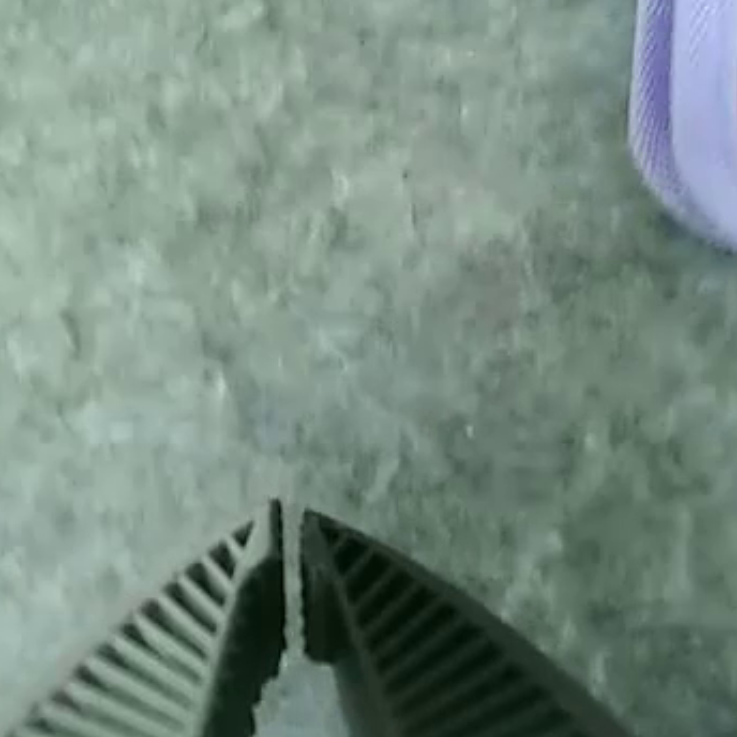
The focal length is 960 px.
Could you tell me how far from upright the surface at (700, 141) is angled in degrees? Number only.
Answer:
85
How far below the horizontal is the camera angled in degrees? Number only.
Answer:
73
